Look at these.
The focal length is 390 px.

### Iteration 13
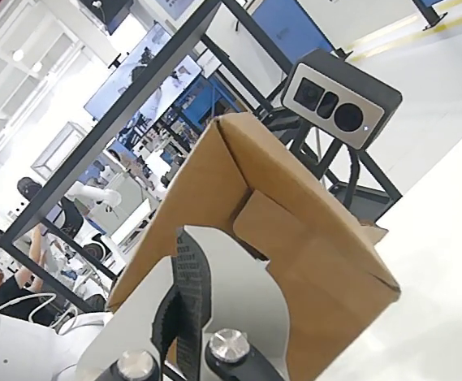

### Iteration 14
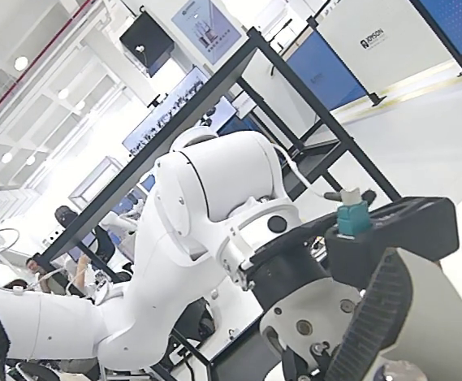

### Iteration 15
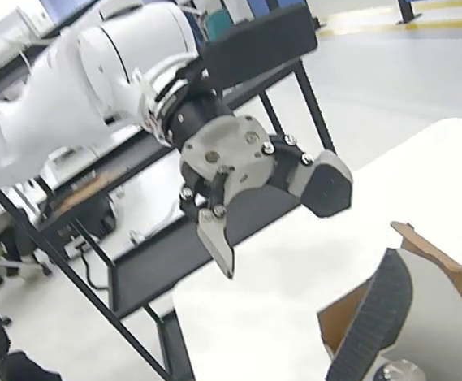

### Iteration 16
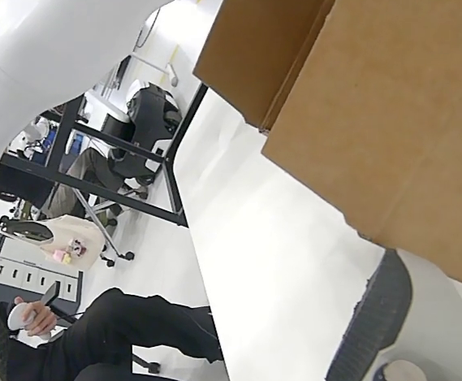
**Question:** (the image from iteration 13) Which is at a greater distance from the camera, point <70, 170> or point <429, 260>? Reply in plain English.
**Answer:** Probably point <70, 170>.

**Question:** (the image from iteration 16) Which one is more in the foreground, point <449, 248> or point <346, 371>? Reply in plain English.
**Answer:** The closer one is point <346, 371>.

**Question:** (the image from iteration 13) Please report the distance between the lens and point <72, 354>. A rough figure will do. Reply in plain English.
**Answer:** Looks like 442 millimetres.

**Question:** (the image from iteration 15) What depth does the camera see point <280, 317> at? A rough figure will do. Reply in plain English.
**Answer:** 531 millimetres.

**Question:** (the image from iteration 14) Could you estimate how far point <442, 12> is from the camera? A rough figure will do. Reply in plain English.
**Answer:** Roughly 2884 millimetres.

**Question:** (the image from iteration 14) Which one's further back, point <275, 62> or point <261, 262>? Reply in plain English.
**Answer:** It's point <275, 62>.

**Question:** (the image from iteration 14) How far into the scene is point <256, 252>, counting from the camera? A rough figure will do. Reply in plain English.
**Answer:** That's 300 millimetres.

